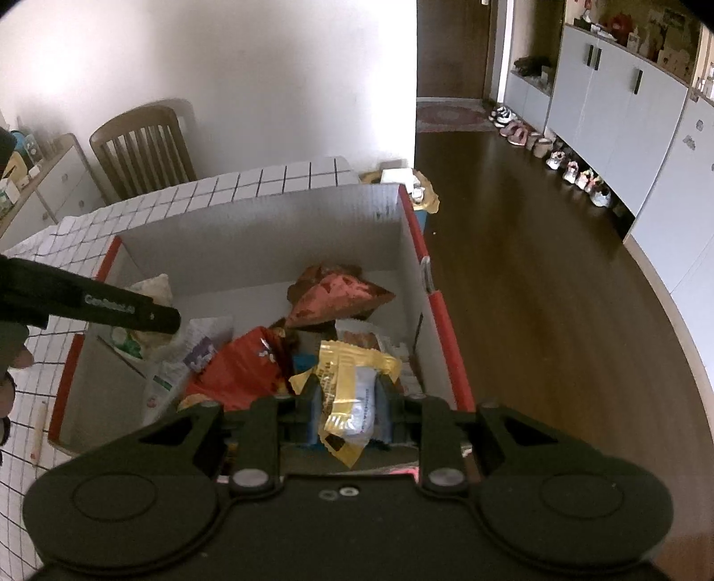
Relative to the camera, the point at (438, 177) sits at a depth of 1.7m.
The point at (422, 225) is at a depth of 1.2m.
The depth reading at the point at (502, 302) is 1.2m.
